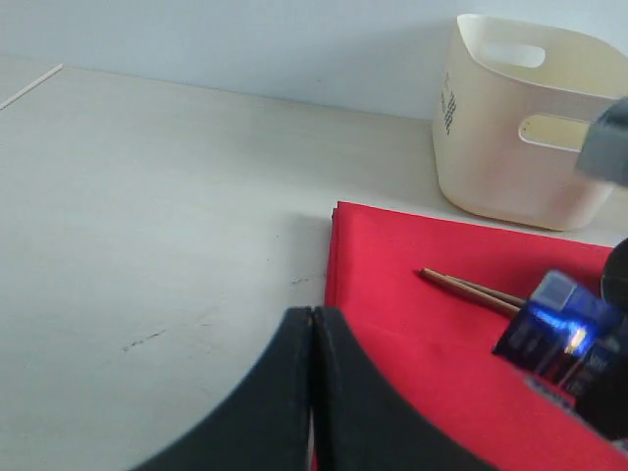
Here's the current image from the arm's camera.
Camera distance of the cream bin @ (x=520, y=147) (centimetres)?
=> 43.6 cm.
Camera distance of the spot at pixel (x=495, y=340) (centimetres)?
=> 34.7 cm.
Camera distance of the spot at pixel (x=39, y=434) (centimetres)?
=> 26.6 cm.
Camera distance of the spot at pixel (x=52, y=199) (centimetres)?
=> 43.4 cm.
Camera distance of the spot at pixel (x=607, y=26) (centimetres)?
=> 60.4 cm.
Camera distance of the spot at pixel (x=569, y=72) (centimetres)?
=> 61.0 cm.
